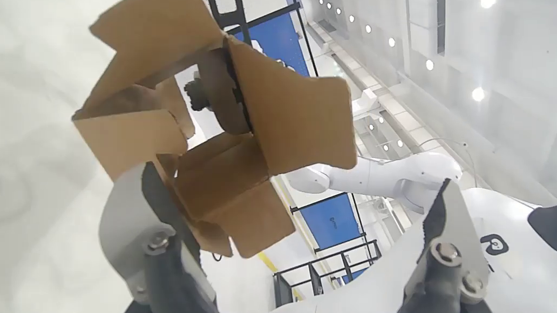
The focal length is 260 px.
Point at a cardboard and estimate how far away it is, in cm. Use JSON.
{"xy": [133, 117], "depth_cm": 10.9}
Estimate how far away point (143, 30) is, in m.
0.09
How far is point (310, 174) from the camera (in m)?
0.57
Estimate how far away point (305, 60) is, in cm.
307.7
